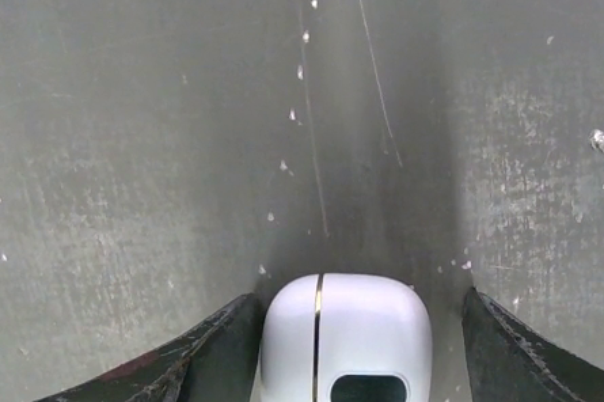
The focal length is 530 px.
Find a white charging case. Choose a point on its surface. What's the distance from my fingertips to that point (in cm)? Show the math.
Where the fingertips would meet: at (361, 304), depth ≈ 14.9 cm
White charging case: at (345, 368), depth ≈ 13.4 cm
Forward = object depth - fingertip depth = 13.4 - 14.9 = -1.5 cm
Right of the fingertips ≈ -0.4 cm
Down from the fingertips ≈ 1.4 cm
Total distance = √(forward² + right² + down²) = √((-1.5)² + (-0.4)² + 1.4²) = 2.1 cm
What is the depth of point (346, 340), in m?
0.134
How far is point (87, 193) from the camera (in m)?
0.143
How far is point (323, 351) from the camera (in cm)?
13.4
